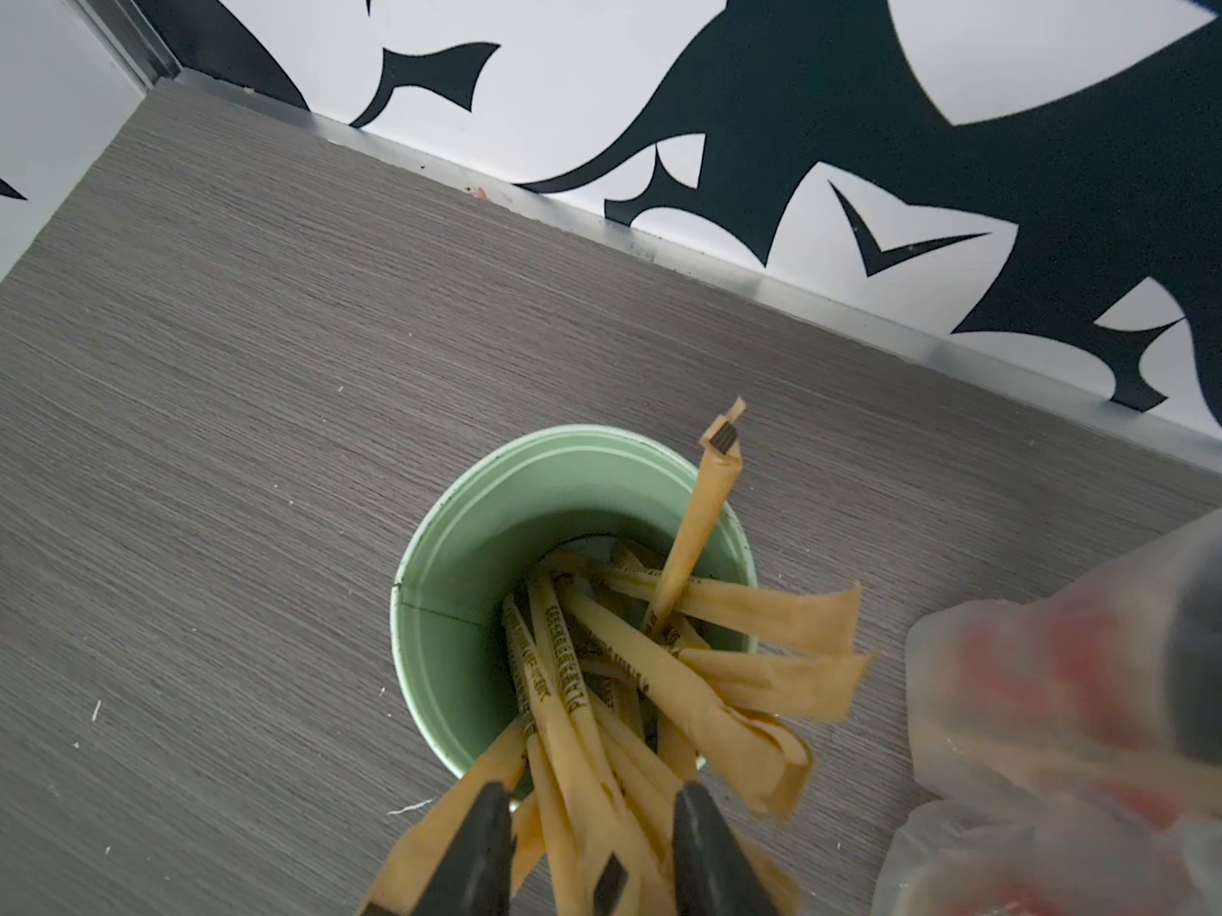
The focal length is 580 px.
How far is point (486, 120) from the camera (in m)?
0.390
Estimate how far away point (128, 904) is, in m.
0.291
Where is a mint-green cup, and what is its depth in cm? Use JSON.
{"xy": [449, 584], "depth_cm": 19.0}
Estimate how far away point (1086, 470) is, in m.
0.331
